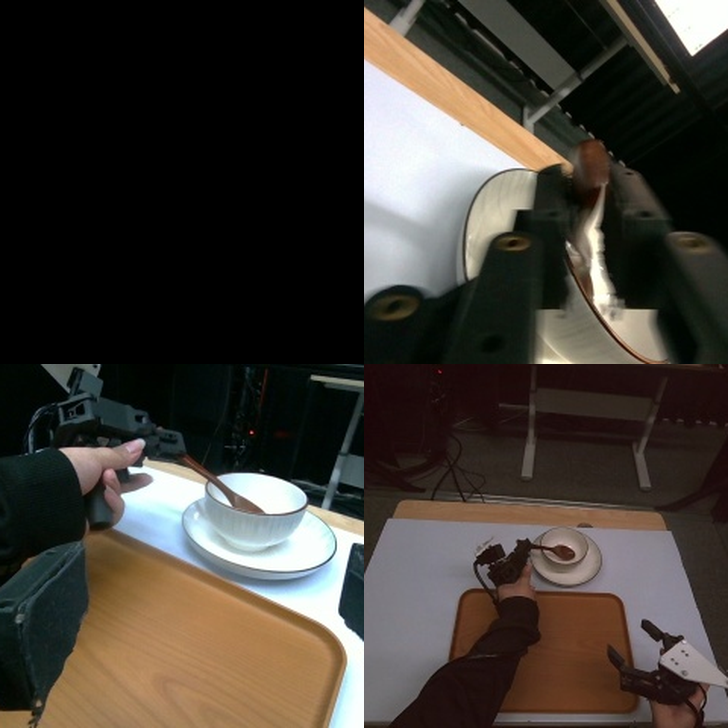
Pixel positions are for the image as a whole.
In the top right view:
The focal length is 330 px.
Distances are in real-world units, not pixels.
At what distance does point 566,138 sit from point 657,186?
90.2 centimetres

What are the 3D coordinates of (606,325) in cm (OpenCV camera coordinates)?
(2.5, 6.0, 13.8)

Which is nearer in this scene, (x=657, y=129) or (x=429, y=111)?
(x=429, y=111)

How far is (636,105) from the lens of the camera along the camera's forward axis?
2.324 metres

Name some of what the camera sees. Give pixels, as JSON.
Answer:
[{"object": "spoon", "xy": [589, 171]}]

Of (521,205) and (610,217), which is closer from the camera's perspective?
(610,217)

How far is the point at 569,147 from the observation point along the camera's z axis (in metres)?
2.143

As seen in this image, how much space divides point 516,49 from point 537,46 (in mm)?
108

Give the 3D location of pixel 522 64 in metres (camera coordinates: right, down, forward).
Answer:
(-0.147, -0.740, 2.066)

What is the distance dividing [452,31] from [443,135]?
174.1cm

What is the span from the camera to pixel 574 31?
71.64 inches

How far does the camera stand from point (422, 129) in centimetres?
23.1

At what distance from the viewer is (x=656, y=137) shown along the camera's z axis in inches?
98.10

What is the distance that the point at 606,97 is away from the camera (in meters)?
2.296

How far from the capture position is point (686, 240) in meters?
0.072

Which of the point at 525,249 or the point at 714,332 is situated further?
the point at 525,249

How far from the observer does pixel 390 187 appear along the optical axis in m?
0.186

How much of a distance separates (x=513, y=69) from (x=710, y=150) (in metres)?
1.296
